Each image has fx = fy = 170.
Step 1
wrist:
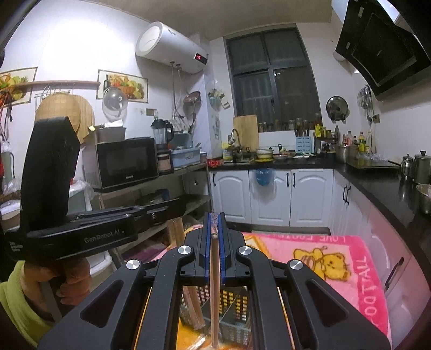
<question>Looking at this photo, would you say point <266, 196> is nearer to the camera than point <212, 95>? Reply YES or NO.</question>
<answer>YES</answer>
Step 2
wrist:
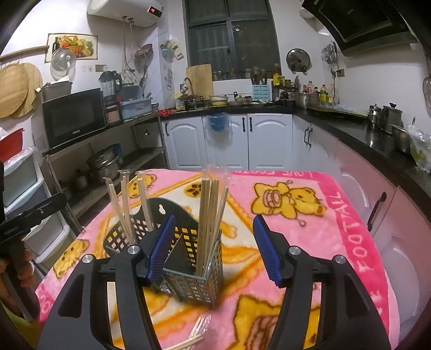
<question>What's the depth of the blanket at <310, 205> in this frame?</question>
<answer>0.4 m</answer>
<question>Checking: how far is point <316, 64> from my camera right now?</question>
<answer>1.3 m</answer>
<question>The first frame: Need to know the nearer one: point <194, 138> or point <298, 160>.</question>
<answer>point <298, 160></answer>
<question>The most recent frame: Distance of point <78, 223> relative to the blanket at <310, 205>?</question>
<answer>1.1 m</answer>
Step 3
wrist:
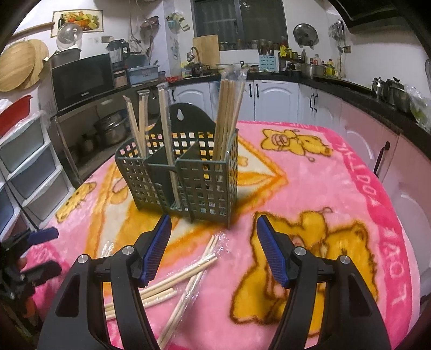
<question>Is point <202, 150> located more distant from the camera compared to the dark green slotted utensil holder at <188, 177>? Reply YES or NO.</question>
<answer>YES</answer>
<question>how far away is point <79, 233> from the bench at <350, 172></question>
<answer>0.6 m</answer>
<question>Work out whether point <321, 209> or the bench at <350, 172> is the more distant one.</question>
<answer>the bench at <350, 172></answer>
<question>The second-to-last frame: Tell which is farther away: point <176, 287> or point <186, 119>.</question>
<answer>point <186, 119></answer>
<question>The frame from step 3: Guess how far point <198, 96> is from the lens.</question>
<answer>1.5 m</answer>
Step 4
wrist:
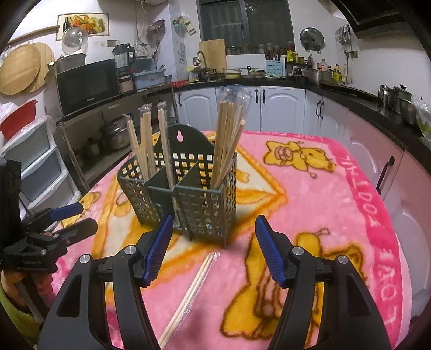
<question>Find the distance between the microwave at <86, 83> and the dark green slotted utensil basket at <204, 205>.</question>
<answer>1.0 m</answer>
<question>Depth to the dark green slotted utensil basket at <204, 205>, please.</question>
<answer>0.2 m</answer>
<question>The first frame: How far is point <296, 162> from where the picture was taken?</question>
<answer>1.4 m</answer>
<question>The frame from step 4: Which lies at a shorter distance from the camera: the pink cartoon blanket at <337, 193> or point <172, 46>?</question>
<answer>the pink cartoon blanket at <337, 193></answer>
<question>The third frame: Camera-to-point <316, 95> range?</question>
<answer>0.8 m</answer>
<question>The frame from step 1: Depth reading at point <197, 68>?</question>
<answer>1.7 m</answer>
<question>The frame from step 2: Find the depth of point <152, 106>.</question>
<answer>1.5 m</answer>
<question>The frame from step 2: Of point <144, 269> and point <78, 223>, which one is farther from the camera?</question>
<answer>point <78, 223></answer>
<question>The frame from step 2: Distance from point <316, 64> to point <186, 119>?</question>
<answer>1.7 m</answer>
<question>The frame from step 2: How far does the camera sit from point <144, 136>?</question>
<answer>1.6 m</answer>
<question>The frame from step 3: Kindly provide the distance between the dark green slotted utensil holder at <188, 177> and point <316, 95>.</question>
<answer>1.0 m</answer>
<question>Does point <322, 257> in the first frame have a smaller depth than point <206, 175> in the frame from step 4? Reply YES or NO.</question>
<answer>NO</answer>
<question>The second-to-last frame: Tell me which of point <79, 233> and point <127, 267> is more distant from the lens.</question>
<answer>point <79, 233></answer>
